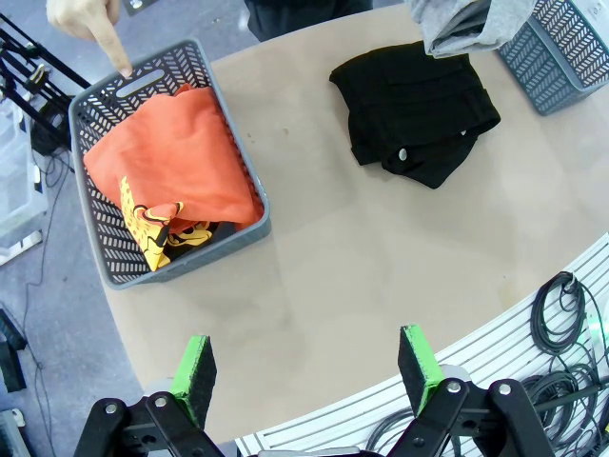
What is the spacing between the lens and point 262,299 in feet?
1.613

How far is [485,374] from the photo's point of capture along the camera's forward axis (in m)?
0.599

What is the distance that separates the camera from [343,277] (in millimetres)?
493

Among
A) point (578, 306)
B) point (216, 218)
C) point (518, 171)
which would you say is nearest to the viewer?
point (216, 218)

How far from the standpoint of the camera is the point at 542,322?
59.6cm

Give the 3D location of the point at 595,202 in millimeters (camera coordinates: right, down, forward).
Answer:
(579, -56, 502)

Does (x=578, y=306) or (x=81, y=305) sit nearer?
(x=578, y=306)

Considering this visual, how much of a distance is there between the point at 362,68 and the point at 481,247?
335 mm

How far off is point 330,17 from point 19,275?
190.4 cm

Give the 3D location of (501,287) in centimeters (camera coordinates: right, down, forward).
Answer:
(32.0, 9.1, 48.5)

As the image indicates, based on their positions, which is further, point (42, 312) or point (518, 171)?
point (42, 312)

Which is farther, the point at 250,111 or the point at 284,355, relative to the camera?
the point at 250,111

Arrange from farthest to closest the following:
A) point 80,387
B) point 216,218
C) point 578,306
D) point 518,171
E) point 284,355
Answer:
1. point 80,387
2. point 578,306
3. point 518,171
4. point 284,355
5. point 216,218

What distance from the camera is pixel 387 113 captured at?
448mm

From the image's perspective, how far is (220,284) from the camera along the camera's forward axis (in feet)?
1.628

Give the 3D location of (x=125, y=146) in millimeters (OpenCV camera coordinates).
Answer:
(-219, -104, 377)

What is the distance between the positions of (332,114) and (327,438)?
23.40 inches

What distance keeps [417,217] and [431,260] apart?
0.225 feet

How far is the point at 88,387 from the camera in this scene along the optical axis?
130.9 centimetres

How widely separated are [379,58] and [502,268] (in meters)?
0.388

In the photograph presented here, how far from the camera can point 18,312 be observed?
1370 millimetres

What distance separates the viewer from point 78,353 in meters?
1.336

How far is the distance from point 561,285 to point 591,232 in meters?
0.167
